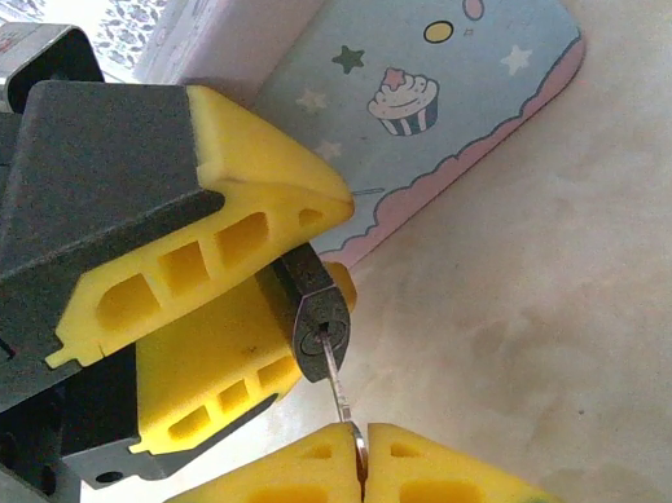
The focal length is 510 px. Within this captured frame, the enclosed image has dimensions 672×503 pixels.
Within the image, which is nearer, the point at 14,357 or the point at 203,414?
the point at 14,357

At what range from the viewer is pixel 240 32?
10.7cm

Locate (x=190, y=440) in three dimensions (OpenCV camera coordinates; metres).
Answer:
(-0.034, 0.044, 0.118)

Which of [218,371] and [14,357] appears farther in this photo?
[218,371]

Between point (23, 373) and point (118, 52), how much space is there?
782 millimetres

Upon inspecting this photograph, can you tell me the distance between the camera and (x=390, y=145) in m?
0.132

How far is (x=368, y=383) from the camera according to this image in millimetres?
142

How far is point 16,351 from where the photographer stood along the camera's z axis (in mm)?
81

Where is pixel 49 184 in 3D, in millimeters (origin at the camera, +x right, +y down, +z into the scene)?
(-47, -11, 85)

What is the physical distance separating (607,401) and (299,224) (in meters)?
0.065

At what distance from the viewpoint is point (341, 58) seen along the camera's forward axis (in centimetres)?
11.4

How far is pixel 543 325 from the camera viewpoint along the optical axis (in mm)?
103

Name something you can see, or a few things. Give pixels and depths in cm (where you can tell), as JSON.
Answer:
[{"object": "thin key", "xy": [338, 389]}, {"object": "tiny black padlock", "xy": [317, 314], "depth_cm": 10.9}, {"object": "pale blue cartoon tin", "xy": [431, 89], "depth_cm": 12.1}]

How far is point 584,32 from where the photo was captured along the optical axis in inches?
4.84

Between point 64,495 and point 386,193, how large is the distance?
4.28 inches

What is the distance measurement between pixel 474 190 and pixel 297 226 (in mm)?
56

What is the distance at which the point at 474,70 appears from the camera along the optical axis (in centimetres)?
11.8
